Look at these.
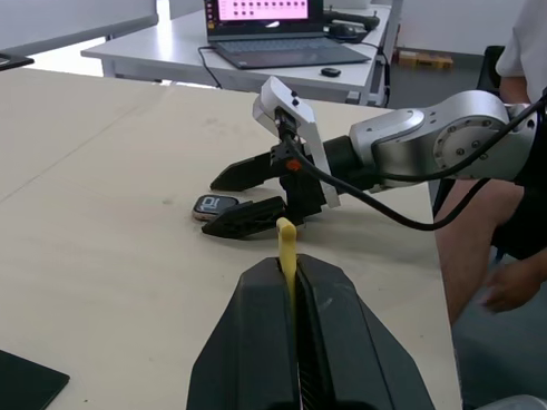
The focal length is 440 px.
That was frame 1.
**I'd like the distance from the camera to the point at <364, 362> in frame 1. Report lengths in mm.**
~63mm

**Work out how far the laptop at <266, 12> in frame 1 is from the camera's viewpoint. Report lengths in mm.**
~1234mm

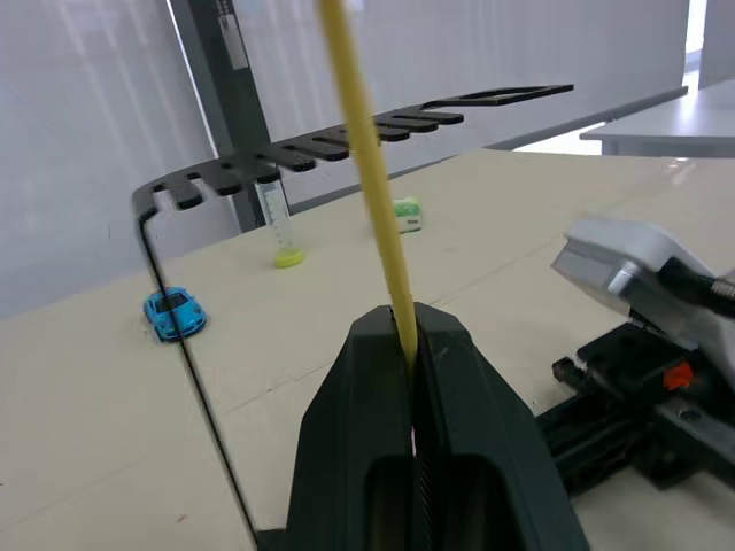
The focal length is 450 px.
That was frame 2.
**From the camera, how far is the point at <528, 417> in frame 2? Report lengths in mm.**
~64mm

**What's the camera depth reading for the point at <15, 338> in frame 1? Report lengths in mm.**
~261mm

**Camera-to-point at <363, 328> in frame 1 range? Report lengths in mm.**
~69mm

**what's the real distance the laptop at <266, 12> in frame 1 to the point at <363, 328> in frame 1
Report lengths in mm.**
~1290mm

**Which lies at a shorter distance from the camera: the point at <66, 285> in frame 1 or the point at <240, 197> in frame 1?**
The point at <66, 285> in frame 1

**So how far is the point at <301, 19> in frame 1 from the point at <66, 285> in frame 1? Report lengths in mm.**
~1167mm

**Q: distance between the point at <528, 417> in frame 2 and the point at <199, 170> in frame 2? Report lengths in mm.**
~102mm

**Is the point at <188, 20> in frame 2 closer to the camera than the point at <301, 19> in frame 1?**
Yep

